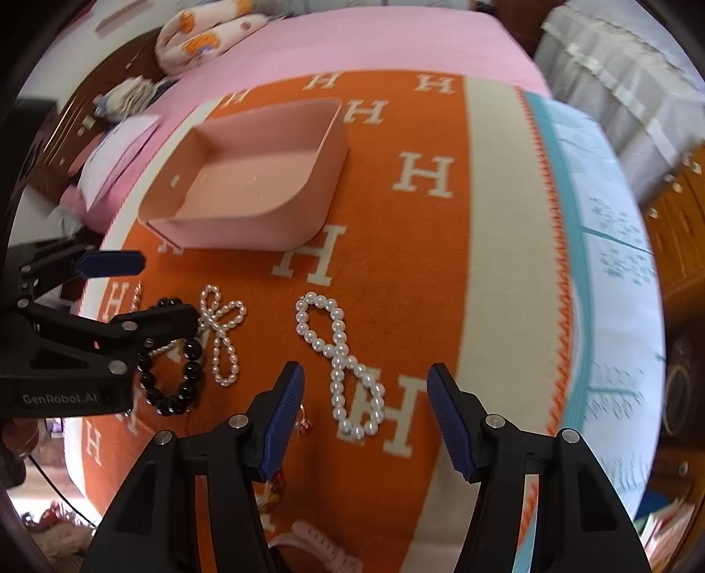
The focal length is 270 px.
Operator: How far is the spot at (220, 290) from me, looking through this camera? Give it in centimeters. Digits only.
Robot: 16.4
Operator: What's the length of the vector from the spot at (349, 160) to the spot at (445, 382)? Give it in centimeters. Digits only.
Robot: 17.3
Operator: Range to the spot at (333, 112)? Give it in centimeters. Digits only.
Robot: 17.8
Operator: what depth is the spot at (349, 160) at
Give it in centimeters. Digits only.
Robot: 18.7
Operator: depth from camera for the spot at (260, 360)
Give it in centimeters. Digits only.
Robot: 14.5
Operator: So how far away from us is the spot at (445, 382) in this picture? Give it in centimeters. Digits only.
Robot: 9.2
Operator: What's the as-the-crow-flies distance from the spot at (260, 360) to the spot at (333, 112)? Give it in centimeters. Digits only.
Robot: 19.3
Operator: How much distance separates the camera from the spot at (534, 268)? Give it in centimeters. Digits only.
Robot: 14.1
